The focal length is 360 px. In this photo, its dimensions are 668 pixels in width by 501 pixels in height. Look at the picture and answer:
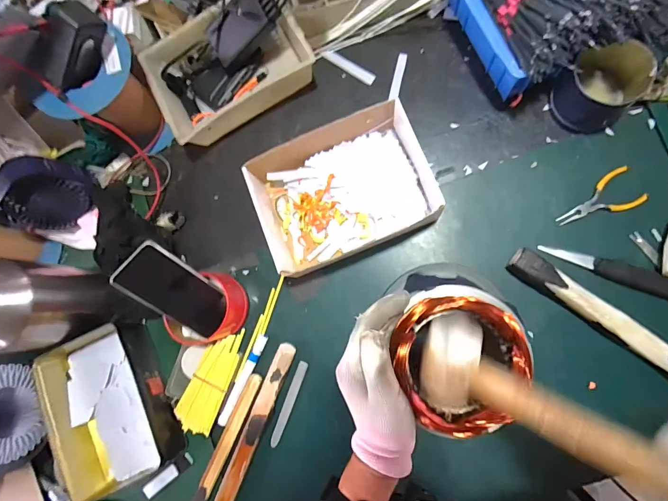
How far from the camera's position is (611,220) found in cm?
49.5

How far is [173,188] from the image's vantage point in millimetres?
620

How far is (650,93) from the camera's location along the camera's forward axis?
19.57 inches

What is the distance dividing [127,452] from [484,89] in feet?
2.552

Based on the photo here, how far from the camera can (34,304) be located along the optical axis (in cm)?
47.2

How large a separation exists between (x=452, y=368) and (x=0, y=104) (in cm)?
70.1

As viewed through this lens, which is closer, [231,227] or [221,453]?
[221,453]

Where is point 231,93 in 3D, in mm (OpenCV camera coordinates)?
(-168, -259, 603)

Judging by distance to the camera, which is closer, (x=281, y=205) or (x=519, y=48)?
(x=519, y=48)

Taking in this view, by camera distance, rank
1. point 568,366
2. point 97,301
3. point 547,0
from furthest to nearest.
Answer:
point 97,301
point 568,366
point 547,0

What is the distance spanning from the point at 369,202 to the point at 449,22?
32.5cm

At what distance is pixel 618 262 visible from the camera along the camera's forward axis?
0.489 metres

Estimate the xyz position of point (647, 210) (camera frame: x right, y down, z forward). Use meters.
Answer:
(0.444, -0.056, 0.493)

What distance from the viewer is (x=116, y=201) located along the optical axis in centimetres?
61.2

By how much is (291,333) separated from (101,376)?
0.302 m

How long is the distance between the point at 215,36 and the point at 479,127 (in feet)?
1.440

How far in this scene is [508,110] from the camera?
0.547m

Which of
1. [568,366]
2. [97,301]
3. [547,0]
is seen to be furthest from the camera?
[97,301]

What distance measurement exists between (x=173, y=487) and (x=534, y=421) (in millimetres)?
548

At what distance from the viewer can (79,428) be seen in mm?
560

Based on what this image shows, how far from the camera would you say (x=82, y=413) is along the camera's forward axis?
1.840 ft

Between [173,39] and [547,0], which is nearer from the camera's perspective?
[547,0]

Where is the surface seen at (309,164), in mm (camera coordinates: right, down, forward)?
(-38, -133, 559)
